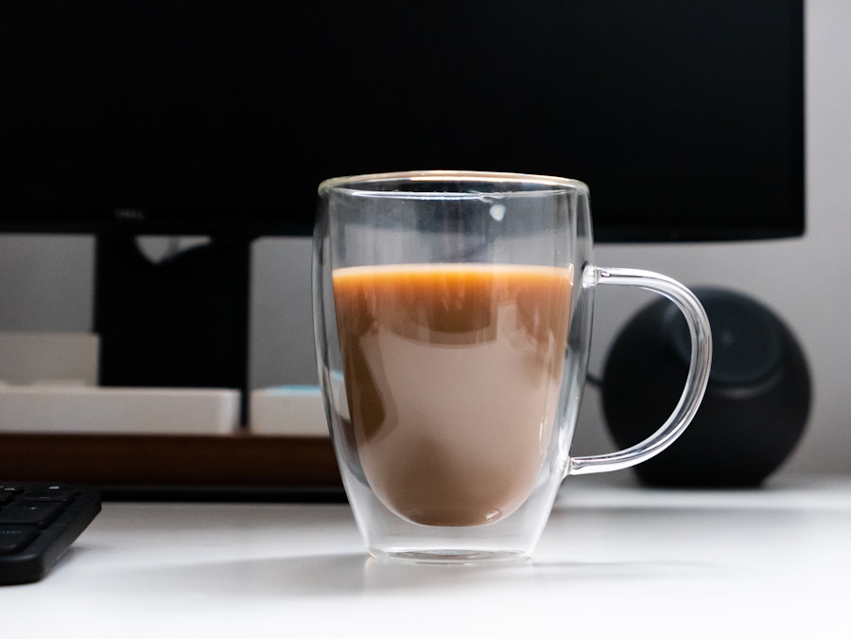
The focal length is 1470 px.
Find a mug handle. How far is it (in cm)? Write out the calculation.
Location: (691, 380)
Opposite edges: (642, 461), (670, 279)
Apparent size = √((670 - 642)² + (461 - 279)²) = 184 px
Actual size ≈ 6.0 cm
Distance from the camera = focal length × actual size / apparent size = 1470 × 6.0 / 184 = 47.9 cm
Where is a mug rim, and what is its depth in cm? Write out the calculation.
Location: (446, 177)
Opposite edges: (320, 183), (584, 183)
Apparent size = 584 - 320 = 264 px
Actual size ≈ 8.4 cm
Distance from the camera = focal length × actual size / apparent size = 1470 × 8.4 / 264 = 46.8 cm
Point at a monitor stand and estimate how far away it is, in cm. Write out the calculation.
Location: (174, 314)
Opposite edges: (95, 288), (248, 341)
Apparent size = √((248 - 95)² + (341 - 288)²) = 162 px
Actual size ≈ 7.7 cm
Distance from the camera = focal length × actual size / apparent size = 1470 × 7.7 / 162 = 69.9 cm
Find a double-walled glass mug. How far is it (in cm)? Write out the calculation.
Location: (466, 353)
Opposite edges: (458, 171), (472, 560)
Apparent size = √((472 - 458)² + (560 - 171)²) = 389 px
Actual size ≈ 12.2 cm
Distance from the camera = focal length × actual size / apparent size = 1470 × 12.2 / 389 = 46.1 cm
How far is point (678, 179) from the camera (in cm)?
67.8
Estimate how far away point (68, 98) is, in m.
0.665
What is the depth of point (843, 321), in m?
0.876
